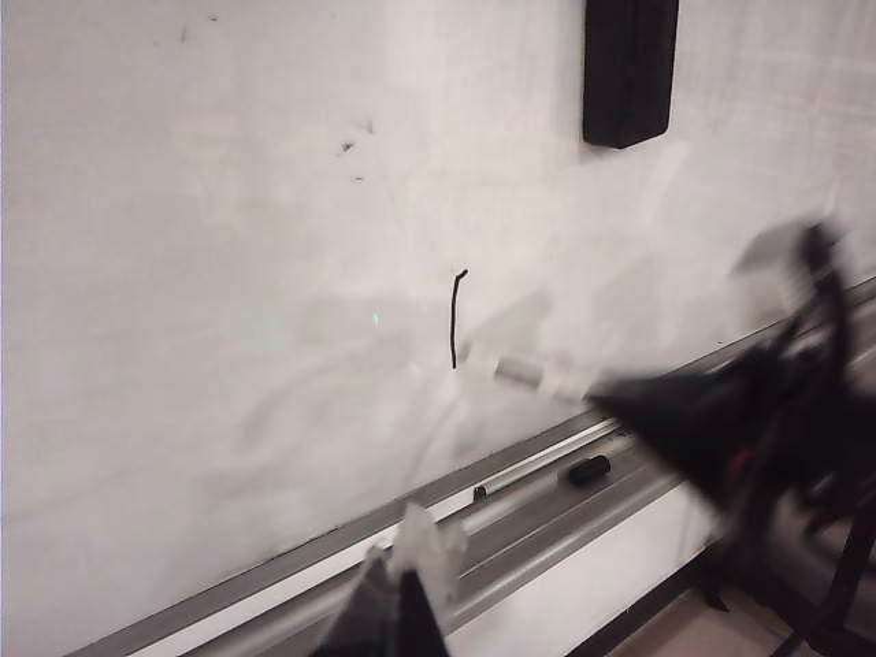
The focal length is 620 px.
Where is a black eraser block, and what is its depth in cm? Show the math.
Position in the image: (627, 33)
Edge pixels: (585, 72), (671, 74)
Size in pixels = √((671 - 585)² + (74 - 72)²) = 86 px
Actual size ≈ 5.1 cm
Distance = focal length × actual size / size in pixels = 620 × 5.1 / 86 = 36.8 cm
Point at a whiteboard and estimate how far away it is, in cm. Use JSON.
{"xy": [253, 190], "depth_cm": 26.9}
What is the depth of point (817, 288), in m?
0.242
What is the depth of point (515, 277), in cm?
39.1
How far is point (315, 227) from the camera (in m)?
0.294
